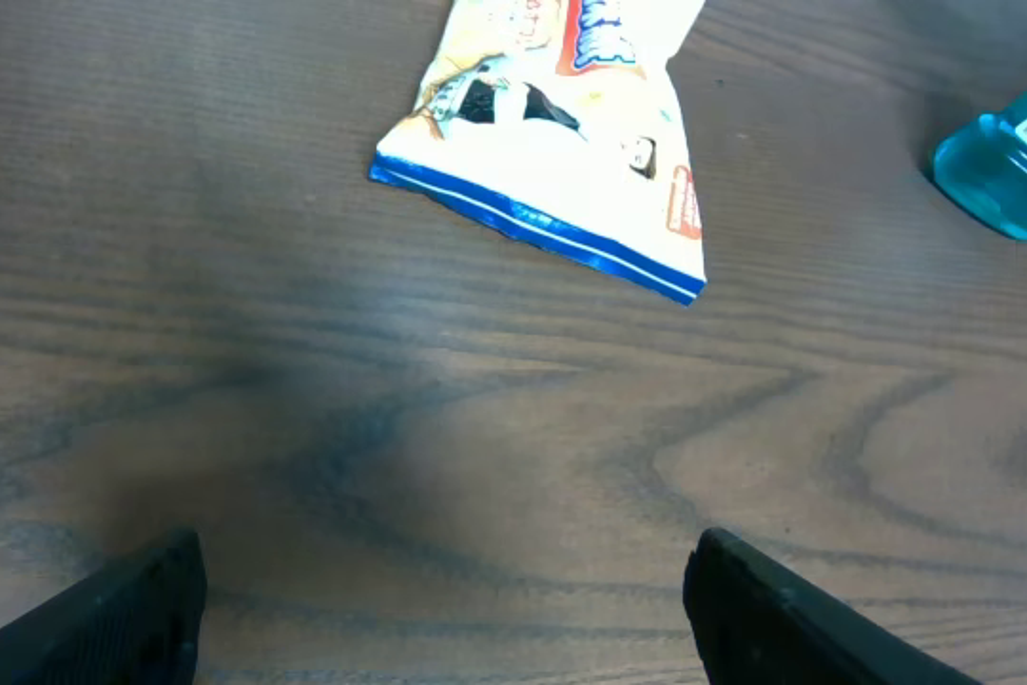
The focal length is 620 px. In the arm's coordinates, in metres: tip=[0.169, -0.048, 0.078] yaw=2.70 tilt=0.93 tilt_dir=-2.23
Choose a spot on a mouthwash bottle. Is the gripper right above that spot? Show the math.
Mouthwash bottle: at (989, 164)
Spot straight below the gripper: (345, 595)
Error right in the picture ≈ 0.312 m
Error up in the picture ≈ 0.214 m
Picture right, in the arm's axes = (cos(yaw), sin(yaw)) = (cos(2.70), sin(2.70)) = (-0.904, 0.427)
Picture up, in the arm's axes = (-sin(yaw), cos(yaw)) = (-0.427, -0.904)
Move = error right × picture right + error up × picture up = 0.312 × (-0.904, 0.427) + 0.214 × (-0.427, -0.904) = (-0.373, -0.060) m
Target = tip + move = (0.169, -0.048) + (-0.373, -0.060) = (-0.204, -0.108) m
Distance to move = √((-0.373)² + (-0.060)²) = 0.378 m
Lined up (within 0.02 m)? 0.378 ≥ 0.02, so no
